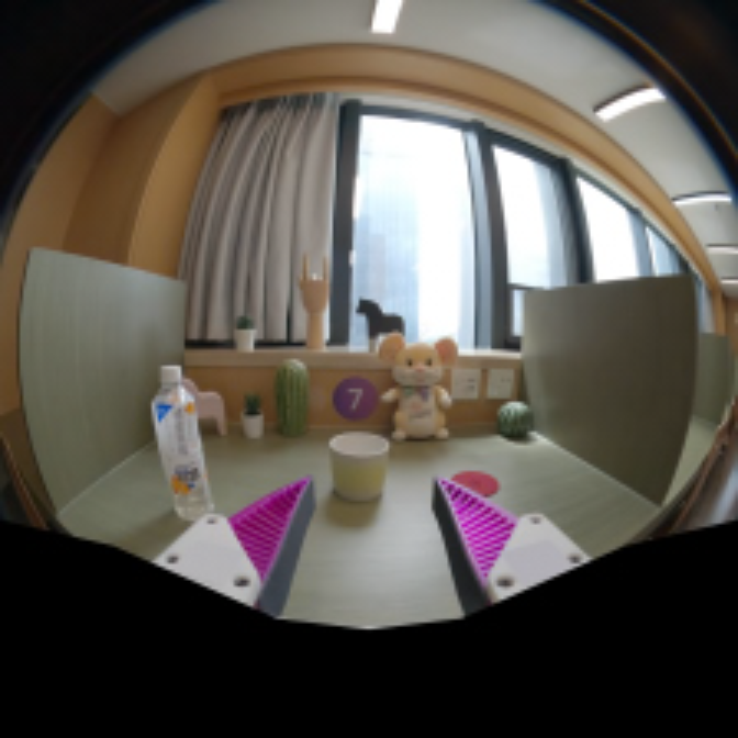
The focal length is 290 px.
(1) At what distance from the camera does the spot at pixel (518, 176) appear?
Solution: 1.30 metres
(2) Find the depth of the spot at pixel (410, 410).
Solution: 0.68 metres
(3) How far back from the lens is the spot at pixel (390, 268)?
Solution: 1.32 metres
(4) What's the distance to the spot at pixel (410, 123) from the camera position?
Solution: 1.23 metres
